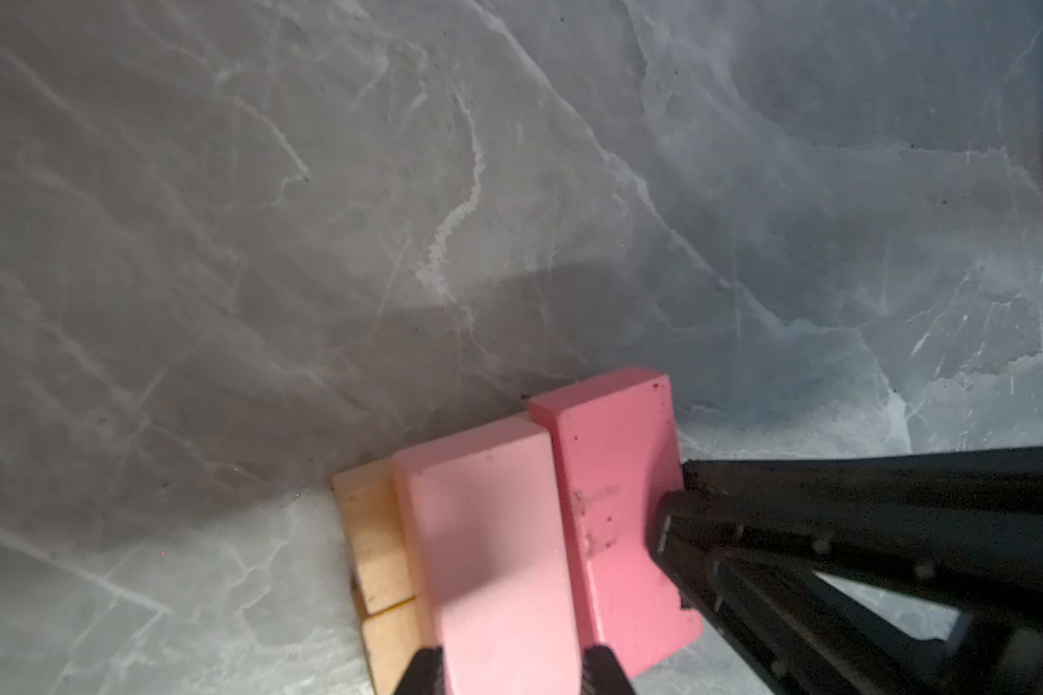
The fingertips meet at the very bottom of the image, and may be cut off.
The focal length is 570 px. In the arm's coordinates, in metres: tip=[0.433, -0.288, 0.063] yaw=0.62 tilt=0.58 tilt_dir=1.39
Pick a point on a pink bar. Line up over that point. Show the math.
Pink bar: at (475, 482)
Where the gripper would land: (470, 631)
Gap right in the image ~ 0.002 m
Gap up in the image ~ 0.027 m
Image right, in the arm's axes = (cos(yaw), sin(yaw)) = (cos(0.62), sin(0.62)) = (0.814, 0.581)
Image up, in the arm's axes = (-sin(yaw), cos(yaw)) = (-0.581, 0.814)
Move = gap right * image right + gap up * image up = 0.002 * (0.814, 0.581) + 0.027 * (-0.581, 0.814) = (-0.014, 0.023) m
New position = tip + move = (0.433, -0.288) + (-0.014, 0.023) = (0.419, -0.265) m
Length of the move = sqrt((-0.014)**2 + 0.023**2) = 0.027 m
Lined up before the move (within 0.02 m)? 0.027 >= 0.02, so no
